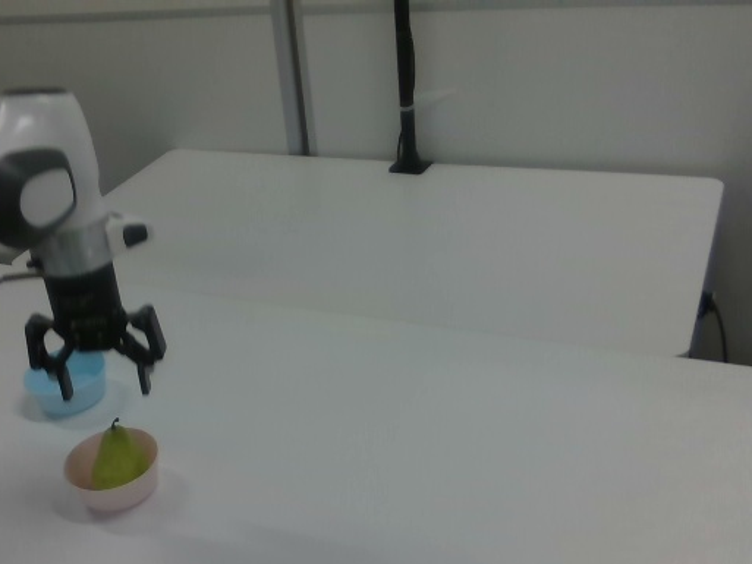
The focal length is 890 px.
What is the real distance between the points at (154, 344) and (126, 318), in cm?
4.2
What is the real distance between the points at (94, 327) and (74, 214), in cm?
14.4
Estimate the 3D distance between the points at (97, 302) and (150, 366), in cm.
11.2
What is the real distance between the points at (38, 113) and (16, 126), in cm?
2.5
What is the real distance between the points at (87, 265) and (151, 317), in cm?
10.5
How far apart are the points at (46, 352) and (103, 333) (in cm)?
9.1
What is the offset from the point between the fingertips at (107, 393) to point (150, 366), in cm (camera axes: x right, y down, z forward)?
5.2, -3.1, -1.7
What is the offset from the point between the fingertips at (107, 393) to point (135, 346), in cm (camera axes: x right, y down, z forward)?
3.7, -5.5, -2.4
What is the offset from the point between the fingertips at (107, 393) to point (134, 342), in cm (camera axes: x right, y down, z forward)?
3.6, -6.0, -3.0
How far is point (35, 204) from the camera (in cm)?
81.4
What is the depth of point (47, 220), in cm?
82.9
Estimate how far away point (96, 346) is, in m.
1.00
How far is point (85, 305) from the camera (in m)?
0.94
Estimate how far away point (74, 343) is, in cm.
98.6
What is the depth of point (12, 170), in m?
0.80
